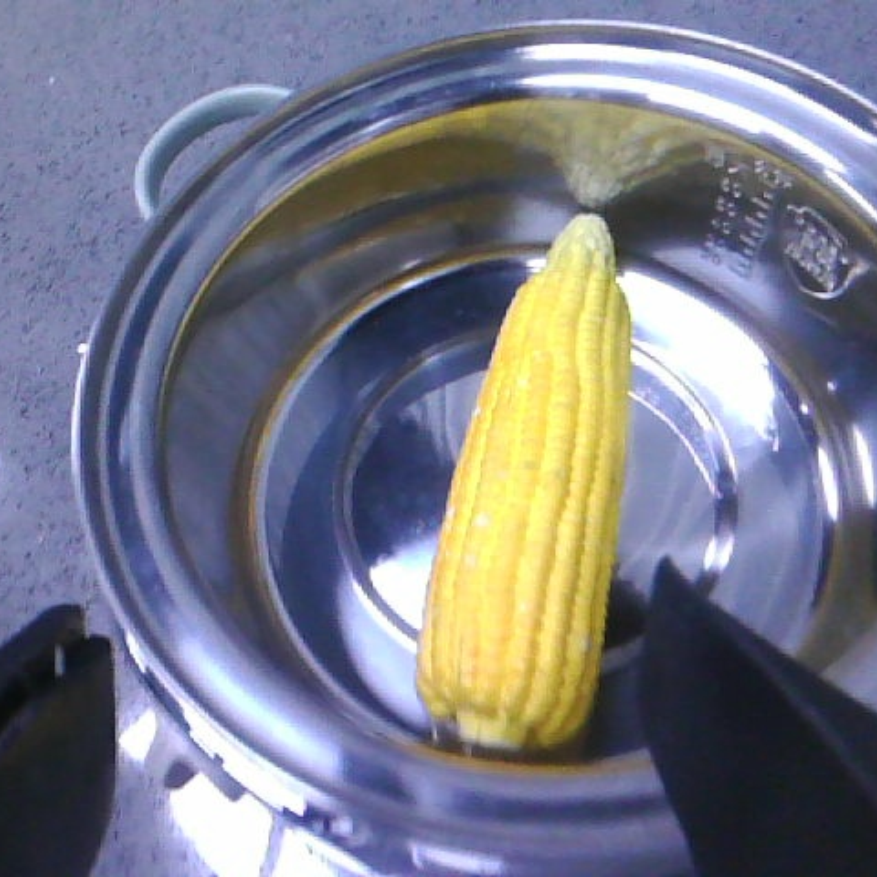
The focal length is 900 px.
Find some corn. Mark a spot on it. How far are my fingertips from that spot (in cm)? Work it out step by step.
Where the fingertips would meet: pixel (375, 664), depth ~ 11.7 cm
Corn: pixel (514, 616), depth ~ 23.6 cm
Forward = object depth - fingertip depth = 23.6 - 11.7 = 11.9 cm
Right of the fingertips ~ 3.9 cm
Down from the fingertips ~ 2.0 cm
Straight-line distance = sqrt(forward**2 + right**2 + down**2) = sqrt(11.9**2 + 3.9**2 + 2.0**2) = 12.7 cm
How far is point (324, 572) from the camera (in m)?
0.308
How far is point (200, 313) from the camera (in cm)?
27.0
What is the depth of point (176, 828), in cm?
31.9
